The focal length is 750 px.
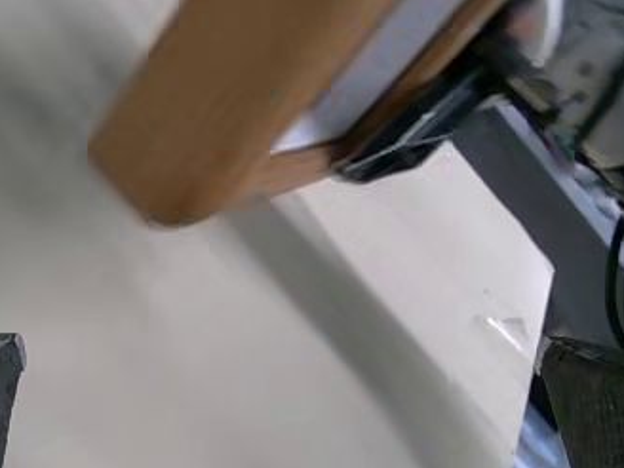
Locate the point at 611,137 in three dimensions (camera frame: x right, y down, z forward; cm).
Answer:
(12.0, -3.8, 32.7)

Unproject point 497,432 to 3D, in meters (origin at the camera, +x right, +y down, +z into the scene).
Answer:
(0.100, 0.108, 0.415)

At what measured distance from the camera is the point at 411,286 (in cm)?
45.2

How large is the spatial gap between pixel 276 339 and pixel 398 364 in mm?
94

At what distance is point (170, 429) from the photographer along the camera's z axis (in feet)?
0.72

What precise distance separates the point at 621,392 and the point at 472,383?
353 mm

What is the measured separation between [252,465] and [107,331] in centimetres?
6.5

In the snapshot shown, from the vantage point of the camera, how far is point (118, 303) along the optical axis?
0.775ft

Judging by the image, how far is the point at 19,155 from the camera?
24.3 centimetres

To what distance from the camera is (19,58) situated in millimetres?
279

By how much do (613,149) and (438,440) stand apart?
0.15 metres

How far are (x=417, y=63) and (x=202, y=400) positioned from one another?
0.398ft

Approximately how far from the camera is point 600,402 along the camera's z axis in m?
0.09

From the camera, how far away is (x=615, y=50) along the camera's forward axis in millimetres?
313

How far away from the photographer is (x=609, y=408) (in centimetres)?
8.9

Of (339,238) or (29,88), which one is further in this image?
(339,238)

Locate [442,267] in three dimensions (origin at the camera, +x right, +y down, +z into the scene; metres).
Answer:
(0.085, 0.023, 0.517)

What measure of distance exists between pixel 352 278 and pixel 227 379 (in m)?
0.15

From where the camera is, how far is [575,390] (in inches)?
3.83

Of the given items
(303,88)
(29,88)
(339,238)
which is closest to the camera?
(303,88)

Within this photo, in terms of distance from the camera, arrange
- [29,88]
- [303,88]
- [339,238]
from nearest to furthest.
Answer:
[303,88], [29,88], [339,238]
